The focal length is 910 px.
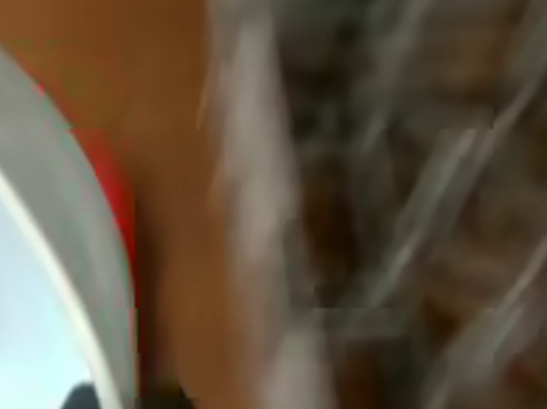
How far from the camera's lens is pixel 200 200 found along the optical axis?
370 millimetres

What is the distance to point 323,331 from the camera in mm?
347

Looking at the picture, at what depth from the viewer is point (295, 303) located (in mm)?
345

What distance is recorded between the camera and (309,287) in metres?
0.349

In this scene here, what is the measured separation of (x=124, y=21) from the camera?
1.367ft

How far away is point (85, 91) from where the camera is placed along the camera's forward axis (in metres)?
0.400

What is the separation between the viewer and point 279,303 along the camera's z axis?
13.66 inches

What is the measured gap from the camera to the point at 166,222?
368 mm
